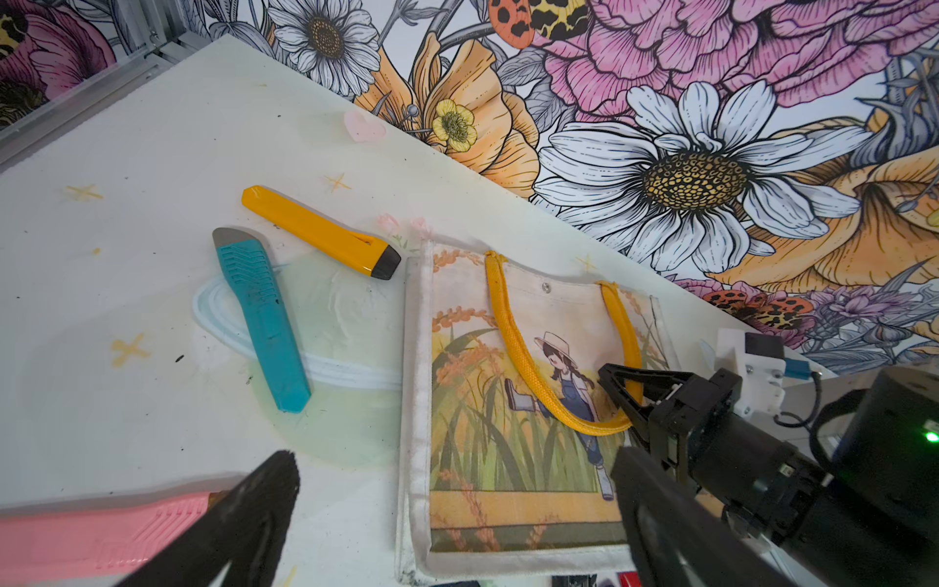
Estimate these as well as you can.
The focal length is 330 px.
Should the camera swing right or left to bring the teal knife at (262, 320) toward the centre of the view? left
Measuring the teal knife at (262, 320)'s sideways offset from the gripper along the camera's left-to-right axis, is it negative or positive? negative
